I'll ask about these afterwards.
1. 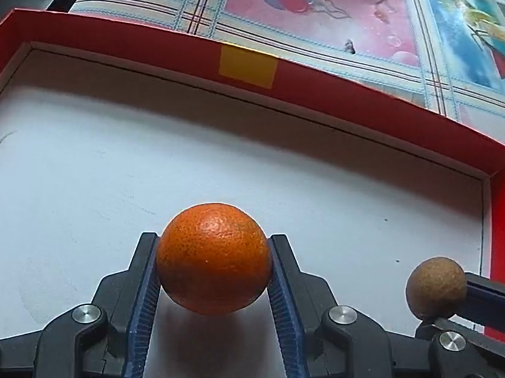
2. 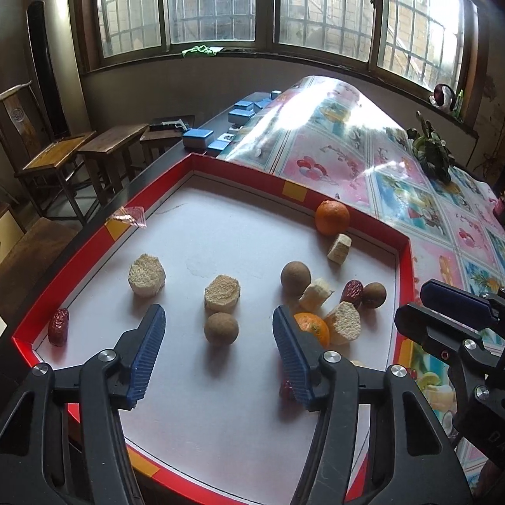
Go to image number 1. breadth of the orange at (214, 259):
34 mm
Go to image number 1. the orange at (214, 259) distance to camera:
98 mm
